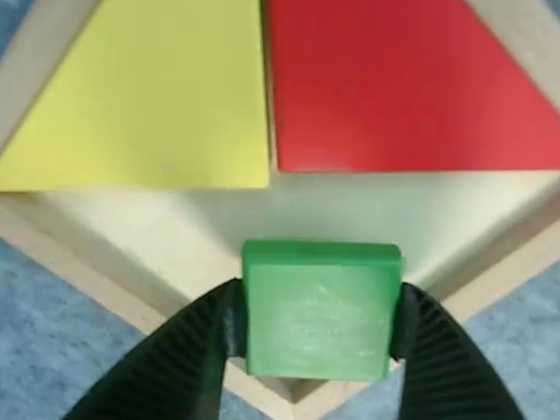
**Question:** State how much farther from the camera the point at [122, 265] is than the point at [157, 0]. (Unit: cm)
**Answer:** 3.8 centimetres.

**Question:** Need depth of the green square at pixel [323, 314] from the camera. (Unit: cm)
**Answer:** 11.2 centimetres.

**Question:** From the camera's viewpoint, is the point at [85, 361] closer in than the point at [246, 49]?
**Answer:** No.

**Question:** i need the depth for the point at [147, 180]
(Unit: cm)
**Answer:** 11.1 centimetres.

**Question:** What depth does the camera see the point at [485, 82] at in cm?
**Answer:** 9.5 centimetres.

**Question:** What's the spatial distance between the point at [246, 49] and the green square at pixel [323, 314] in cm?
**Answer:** 6.0 centimetres.

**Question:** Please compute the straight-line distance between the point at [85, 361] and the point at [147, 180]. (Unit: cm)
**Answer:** 7.7 centimetres.

